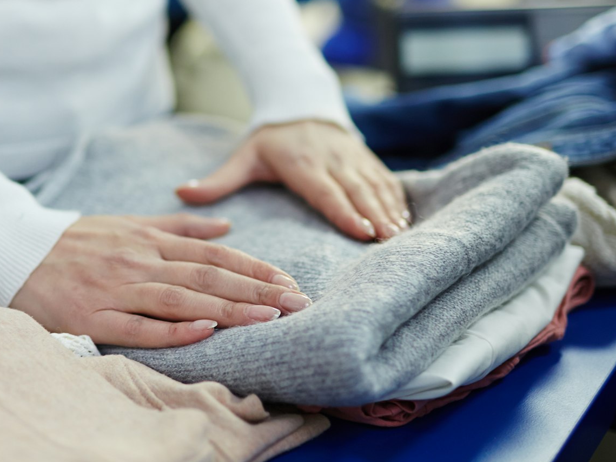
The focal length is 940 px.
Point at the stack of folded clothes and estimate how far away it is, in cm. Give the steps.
Location: (351, 278)
Endpoints: (40, 196), (581, 296)
Size in pixels = √((581 - 40)² + (296 - 196)²) = 550 px
Physical size ≈ 36.6 cm
Distance from the camera = focal length × physical size / size in pixels = 940 × 36.6 / 550 = 62.6 cm
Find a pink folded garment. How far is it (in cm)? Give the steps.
Location: (426, 406)
Endpoints: (309, 410), (593, 289)
Size in pixels = √((593 - 309)² + (410 - 289)²) = 309 px
Physical size ≈ 19.4 cm
Distance from the camera = focal length × physical size / size in pixels = 940 × 19.4 / 309 = 59.0 cm
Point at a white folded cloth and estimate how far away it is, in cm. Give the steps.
Location: (496, 332)
Endpoints: (410, 400), (583, 255)
Size in pixels = √((583 - 410)² + (400 - 255)²) = 226 px
Physical size ≈ 14.7 cm
Distance from the camera = focal length × physical size / size in pixels = 940 × 14.7 / 226 = 61.1 cm
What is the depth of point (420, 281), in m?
0.562
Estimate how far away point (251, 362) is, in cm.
55.8
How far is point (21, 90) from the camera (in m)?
0.840
